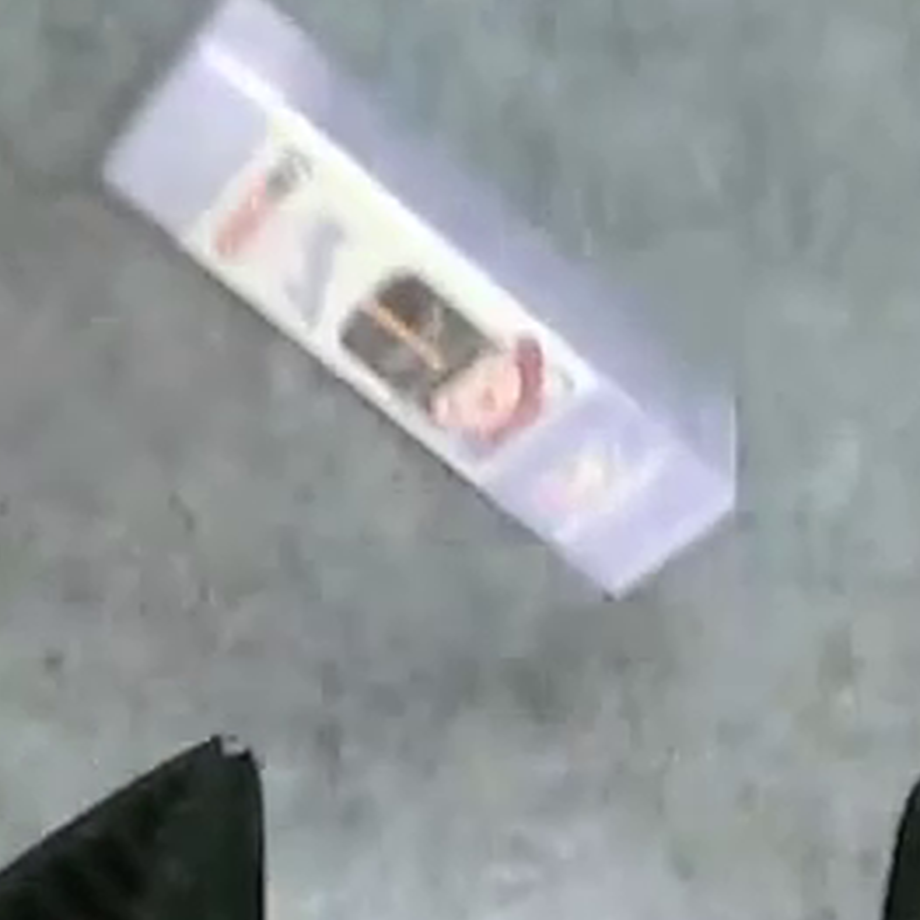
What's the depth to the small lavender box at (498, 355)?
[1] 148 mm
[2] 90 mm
1
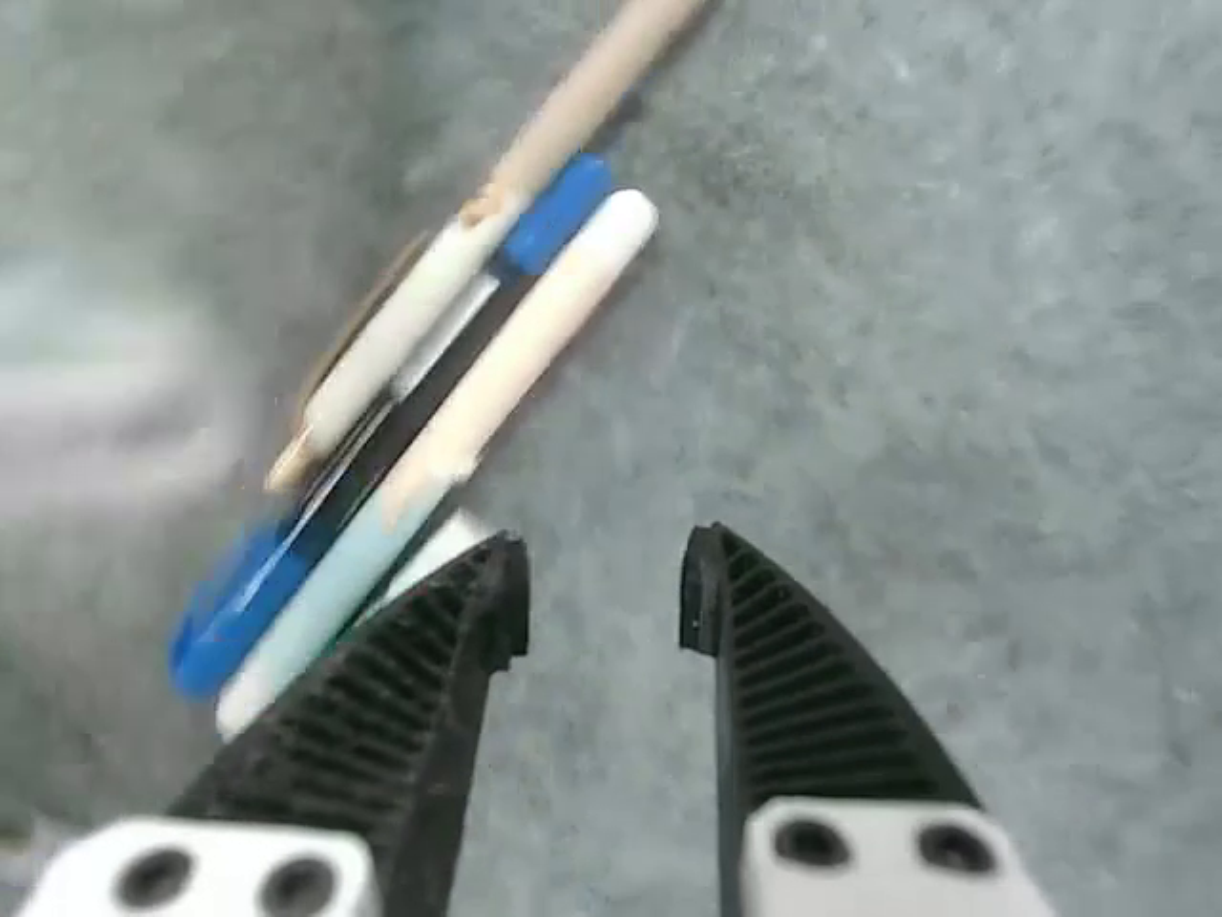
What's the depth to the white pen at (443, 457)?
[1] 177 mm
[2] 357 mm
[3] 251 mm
1
